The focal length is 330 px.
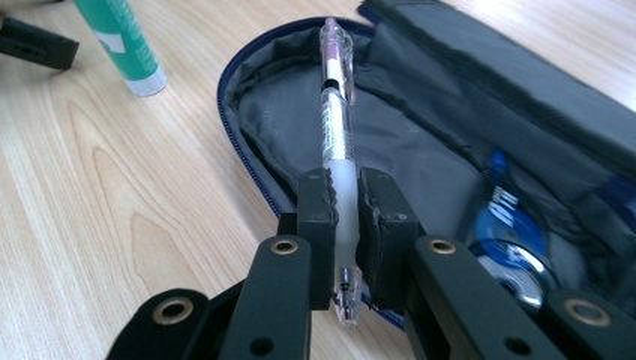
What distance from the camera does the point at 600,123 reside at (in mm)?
165

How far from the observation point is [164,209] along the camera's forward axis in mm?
182

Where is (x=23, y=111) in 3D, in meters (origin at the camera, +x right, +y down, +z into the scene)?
(-0.199, -0.046, 0.219)

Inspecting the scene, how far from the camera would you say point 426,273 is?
2.54 inches

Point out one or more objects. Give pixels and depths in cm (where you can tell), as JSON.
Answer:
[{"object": "clear pen", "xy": [335, 128]}, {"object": "open pencil case", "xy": [419, 135], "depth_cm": 19.8}]

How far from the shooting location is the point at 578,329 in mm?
51

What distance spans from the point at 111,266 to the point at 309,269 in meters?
0.147

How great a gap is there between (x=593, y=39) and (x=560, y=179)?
180mm

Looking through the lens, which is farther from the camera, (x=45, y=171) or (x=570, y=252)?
(x=45, y=171)

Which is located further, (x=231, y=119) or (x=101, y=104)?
(x=101, y=104)

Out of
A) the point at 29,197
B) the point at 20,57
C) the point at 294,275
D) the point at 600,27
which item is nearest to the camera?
the point at 294,275

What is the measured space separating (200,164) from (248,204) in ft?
0.138

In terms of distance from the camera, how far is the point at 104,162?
19.8 centimetres

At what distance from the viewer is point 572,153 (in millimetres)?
152

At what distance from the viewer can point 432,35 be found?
18.5 centimetres

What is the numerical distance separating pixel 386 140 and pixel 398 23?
2.84 inches

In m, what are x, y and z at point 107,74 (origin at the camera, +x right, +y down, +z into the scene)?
(-0.154, -0.078, 0.238)

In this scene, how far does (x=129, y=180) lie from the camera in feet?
0.629
